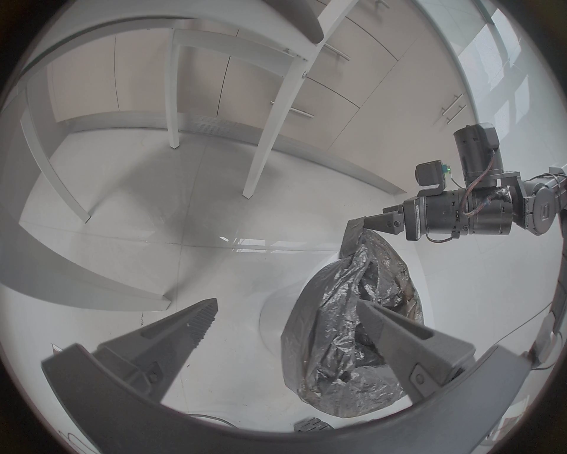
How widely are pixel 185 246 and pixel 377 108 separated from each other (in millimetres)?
766

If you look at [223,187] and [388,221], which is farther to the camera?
[223,187]

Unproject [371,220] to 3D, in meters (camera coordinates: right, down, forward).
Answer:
(0.119, -0.009, 0.189)

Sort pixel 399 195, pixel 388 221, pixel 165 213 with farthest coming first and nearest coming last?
pixel 399 195, pixel 165 213, pixel 388 221

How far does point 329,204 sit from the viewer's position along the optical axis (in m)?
0.627

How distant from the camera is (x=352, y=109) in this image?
43.2 centimetres

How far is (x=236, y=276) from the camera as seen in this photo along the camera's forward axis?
355 millimetres

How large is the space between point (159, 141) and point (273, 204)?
0.499 meters

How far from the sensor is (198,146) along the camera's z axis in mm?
483

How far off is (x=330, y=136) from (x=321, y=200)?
26.4 cm

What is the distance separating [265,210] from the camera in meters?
0.477

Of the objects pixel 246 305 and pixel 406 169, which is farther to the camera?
pixel 406 169

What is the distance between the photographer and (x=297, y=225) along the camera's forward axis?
0.505 meters

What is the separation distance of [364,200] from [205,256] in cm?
80.3

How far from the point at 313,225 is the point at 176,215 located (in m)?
0.431

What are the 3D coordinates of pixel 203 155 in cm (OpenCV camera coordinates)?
(-28.8, -25.8, 47.5)

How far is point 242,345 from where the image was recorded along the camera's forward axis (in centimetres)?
28.5

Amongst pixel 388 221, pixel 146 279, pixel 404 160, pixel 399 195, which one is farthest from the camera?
pixel 399 195

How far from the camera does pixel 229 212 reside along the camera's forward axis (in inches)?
16.70

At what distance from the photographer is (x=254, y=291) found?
1.167 feet

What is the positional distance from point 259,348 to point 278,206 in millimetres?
411

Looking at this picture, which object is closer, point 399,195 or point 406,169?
point 406,169

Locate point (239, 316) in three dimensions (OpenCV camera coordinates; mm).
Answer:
(-101, 206, 315)
